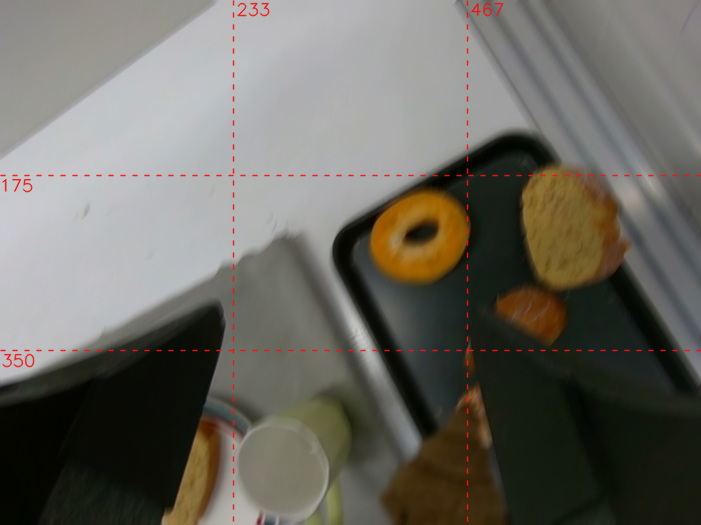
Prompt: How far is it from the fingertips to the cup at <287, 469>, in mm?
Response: Distance from the claw tips to the cup at <287, 469> is estimated at 268 mm.

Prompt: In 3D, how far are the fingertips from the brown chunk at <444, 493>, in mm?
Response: The straight-line distance between the gripper tips and the brown chunk at <444, 493> is 160 mm.

